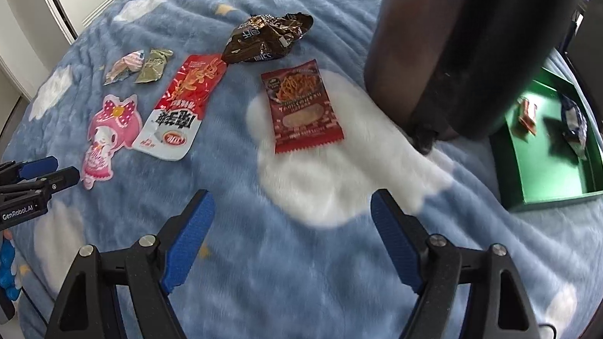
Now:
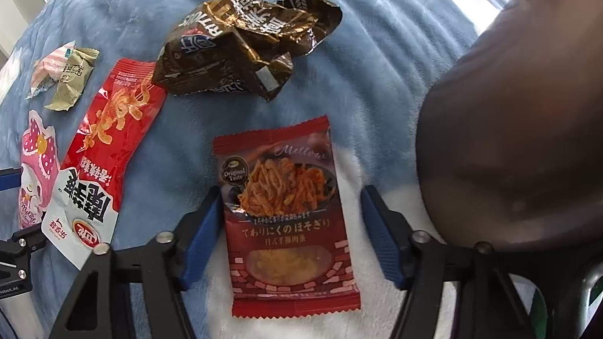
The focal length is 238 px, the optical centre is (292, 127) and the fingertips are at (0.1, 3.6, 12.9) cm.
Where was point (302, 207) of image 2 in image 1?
[307, 91]
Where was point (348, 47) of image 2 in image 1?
[319, 35]
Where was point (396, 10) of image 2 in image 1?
[348, 16]
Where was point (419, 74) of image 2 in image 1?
[362, 45]
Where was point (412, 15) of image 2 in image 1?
[357, 17]
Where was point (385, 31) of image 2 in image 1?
[340, 28]
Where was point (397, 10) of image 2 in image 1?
[348, 16]
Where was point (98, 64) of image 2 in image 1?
[172, 59]
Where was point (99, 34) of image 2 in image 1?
[166, 44]
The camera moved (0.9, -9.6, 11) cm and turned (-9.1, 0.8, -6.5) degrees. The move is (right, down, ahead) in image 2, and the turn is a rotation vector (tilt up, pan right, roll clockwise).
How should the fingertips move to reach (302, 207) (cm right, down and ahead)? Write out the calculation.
Match in image 1: (307, 91)
Lens distortion: small
Without the rotation = (307, 91) rotated by (9.1, -0.8, 6.5) degrees = (310, 53)
Shift in y = 53 − 207 = -154 px
Pixels from centre = 53 − 127 = -74 px
Depth = (focal length × move down − pixels from centre × move ahead) / shift = (238 × (-9.6) − (-74) × 11) / (-154) = (-2284.8 − (-814)) / (-154) = -1470.8 / (-154) = 9.6 cm
Right of the camera = (x − centre x) × depth / focal length = (302 − 292) × 9.6 / 238 = 0.4 cm
Down from the camera = (y − centre y) × depth / focal length = (207 − 127) × 9.6 / 238 = 3.2 cm
Offset = (right, down, depth) − fingertips = (0.4, 3.2, 9.6) − (0.1, 3.6, 12.9) = (0.3, -0.4, -3.3) cm
Between the fingers? maybe
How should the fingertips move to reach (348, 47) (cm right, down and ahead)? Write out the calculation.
Match in image 1: (319, 35)
Lens distortion: too large to triangulate
Estimated depth ≈ 13.5 cm
Right of the camera ≈ 3.4 cm
Down from the camera ≈ -4.9 cm
Offset = (right, down, depth) − fingertips = (3.4, -4.9, 13.5) − (0.1, 3.6, 12.9) = (3.3, -8.5, 0.6) cm
Between the fingers? no
